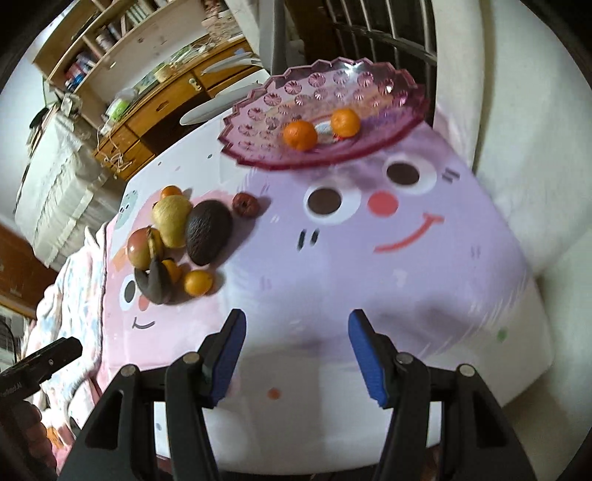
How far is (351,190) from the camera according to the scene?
9.78 inches

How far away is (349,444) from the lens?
0.499 ft

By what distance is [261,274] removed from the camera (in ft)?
0.806

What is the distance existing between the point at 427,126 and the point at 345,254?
233mm

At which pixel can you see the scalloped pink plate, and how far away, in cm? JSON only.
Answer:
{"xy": [281, 93], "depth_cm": 31.0}

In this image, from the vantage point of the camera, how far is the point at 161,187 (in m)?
0.401

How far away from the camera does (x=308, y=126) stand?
254 millimetres

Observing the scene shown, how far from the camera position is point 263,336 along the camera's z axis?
0.219 meters

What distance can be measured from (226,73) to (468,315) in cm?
130.3

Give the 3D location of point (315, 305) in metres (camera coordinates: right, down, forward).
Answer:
(0.018, 0.048, 0.215)

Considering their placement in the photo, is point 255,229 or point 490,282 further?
point 255,229

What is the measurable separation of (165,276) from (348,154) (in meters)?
0.230

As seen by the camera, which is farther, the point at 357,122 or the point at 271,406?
the point at 357,122

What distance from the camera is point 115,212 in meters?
1.213

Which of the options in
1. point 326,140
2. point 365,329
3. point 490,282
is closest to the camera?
point 365,329

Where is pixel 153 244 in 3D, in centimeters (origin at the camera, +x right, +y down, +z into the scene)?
(-16.1, -1.2, 21.9)

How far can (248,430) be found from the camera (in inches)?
7.26

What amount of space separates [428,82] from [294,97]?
290 millimetres
